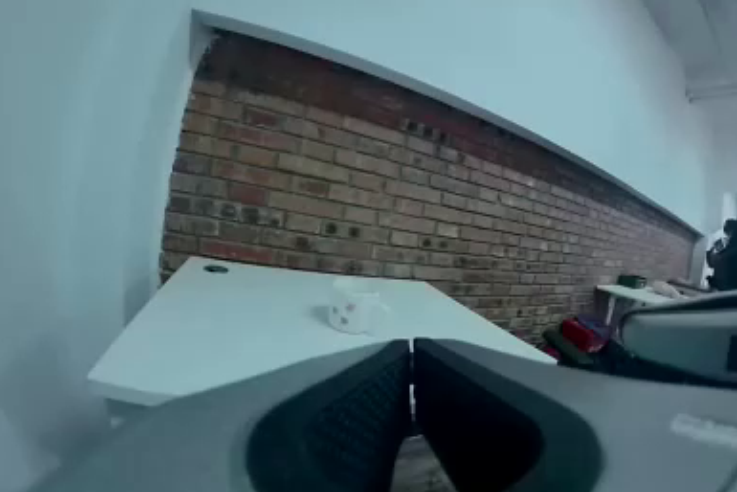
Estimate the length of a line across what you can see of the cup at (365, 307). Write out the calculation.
True size ~ 12.2 cm
Opposite edges: (329, 302), (390, 311)
Size in pixels = sqrt((390 - 329)**2 + (311 - 302)**2) = 62 px
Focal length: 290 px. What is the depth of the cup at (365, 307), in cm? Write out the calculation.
Depth = focal length * true size / size in pixels = 290 * 12.2 / 62 = 57.1 cm
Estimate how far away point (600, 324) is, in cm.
148.9
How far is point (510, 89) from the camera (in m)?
1.025
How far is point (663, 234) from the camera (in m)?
2.261
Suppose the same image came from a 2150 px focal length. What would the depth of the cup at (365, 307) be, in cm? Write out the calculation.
Depth = focal length * true size / size in pixels = 2150 * 12.2 / 62 = 423.1 cm
